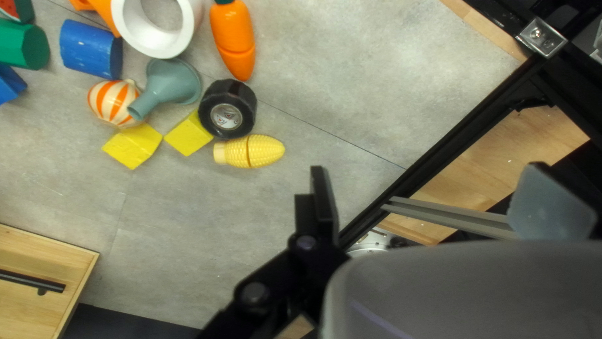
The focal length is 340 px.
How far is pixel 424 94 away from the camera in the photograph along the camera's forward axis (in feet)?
1.144

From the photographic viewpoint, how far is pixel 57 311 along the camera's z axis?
51.1 cm

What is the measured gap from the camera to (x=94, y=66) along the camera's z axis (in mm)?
303

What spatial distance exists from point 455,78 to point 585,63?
3.92 inches

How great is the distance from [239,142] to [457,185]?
0.920 ft

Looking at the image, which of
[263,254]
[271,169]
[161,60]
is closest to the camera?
[161,60]

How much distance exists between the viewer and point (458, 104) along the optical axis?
1.166 ft

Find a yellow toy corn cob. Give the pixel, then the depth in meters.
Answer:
[249,151], 0.367 meters

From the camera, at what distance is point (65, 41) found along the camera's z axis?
0.948 ft

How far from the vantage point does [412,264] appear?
0.255 ft

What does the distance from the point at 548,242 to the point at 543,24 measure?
0.296 meters

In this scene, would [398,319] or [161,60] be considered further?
[161,60]

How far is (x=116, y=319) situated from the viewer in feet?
2.412

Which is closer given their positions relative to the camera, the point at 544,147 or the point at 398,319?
the point at 398,319

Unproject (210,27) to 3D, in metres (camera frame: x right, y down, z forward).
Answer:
(-0.080, -0.132, 0.307)

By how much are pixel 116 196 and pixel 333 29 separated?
0.373 metres

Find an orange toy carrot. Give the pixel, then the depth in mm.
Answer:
(235, 38), 283 mm

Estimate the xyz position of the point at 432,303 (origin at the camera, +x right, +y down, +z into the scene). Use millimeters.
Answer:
(27, 27, 69)

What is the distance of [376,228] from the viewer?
1.613ft
